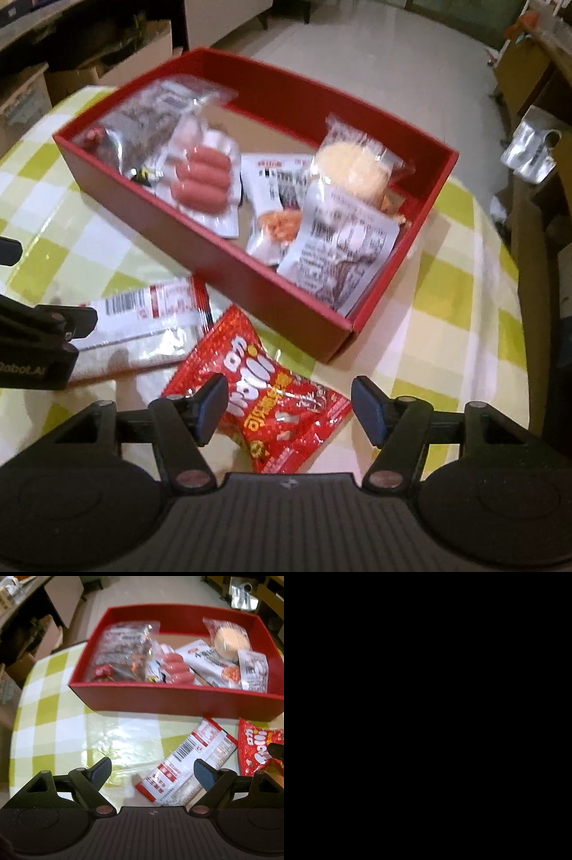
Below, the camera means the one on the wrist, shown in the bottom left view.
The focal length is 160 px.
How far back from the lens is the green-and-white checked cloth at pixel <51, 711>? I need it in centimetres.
25.4 cm
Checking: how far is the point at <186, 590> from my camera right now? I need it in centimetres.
83.3 cm
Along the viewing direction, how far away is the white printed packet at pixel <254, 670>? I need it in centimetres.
17.6 cm
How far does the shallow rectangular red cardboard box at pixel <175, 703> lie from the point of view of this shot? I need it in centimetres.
18.6 cm
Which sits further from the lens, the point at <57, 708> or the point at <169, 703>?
the point at <57, 708>
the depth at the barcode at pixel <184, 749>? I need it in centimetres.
19.0 cm
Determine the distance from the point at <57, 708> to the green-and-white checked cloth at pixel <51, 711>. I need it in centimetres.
1.4 cm
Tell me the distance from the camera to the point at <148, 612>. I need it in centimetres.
24.7 cm
